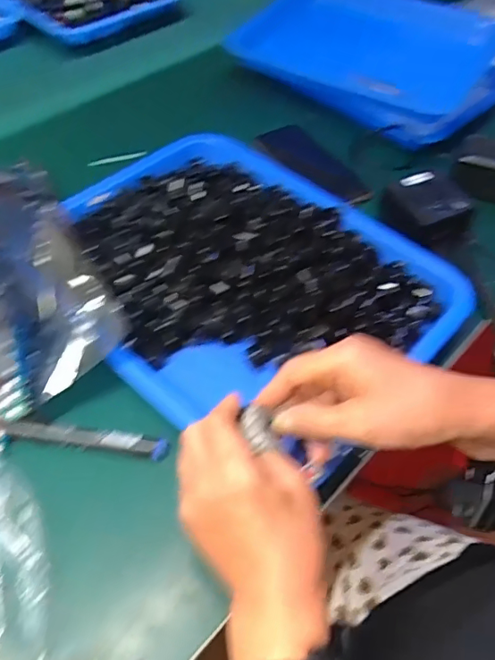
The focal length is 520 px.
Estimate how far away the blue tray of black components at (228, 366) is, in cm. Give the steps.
Opposite edges: (111, 369), (464, 274)
Real size ≈ 35.2 cm
Size in the image = √((464 − 111)² + (369 − 274)²) = 366 px
Distance = focal length × real size / size in the image = 520 × 35.2 / 366 = 50.0 cm
